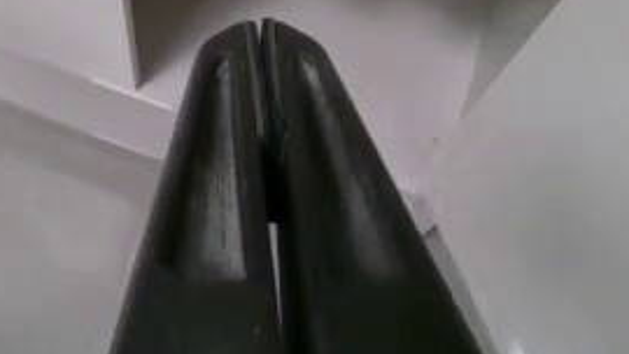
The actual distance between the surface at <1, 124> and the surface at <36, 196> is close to 4 in.
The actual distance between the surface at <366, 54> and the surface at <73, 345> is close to 16 in.
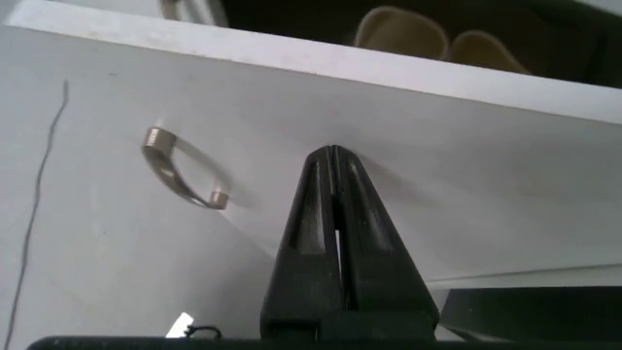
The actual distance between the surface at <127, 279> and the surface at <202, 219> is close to 10 in.
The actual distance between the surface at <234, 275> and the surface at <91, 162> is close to 24 in.
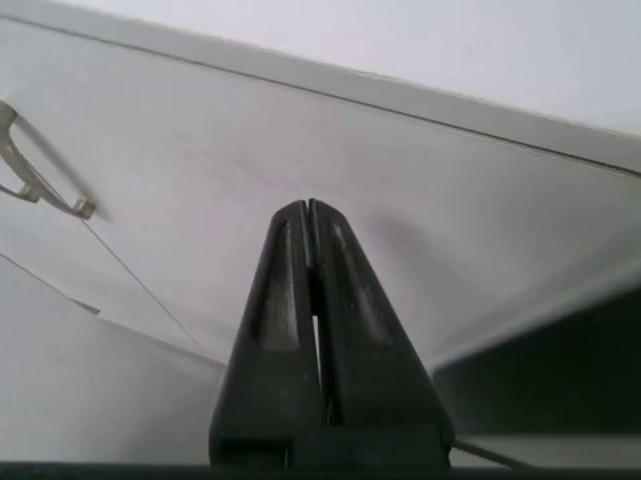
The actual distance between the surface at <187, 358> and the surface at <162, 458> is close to 8 in.
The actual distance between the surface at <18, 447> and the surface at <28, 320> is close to 10 in.
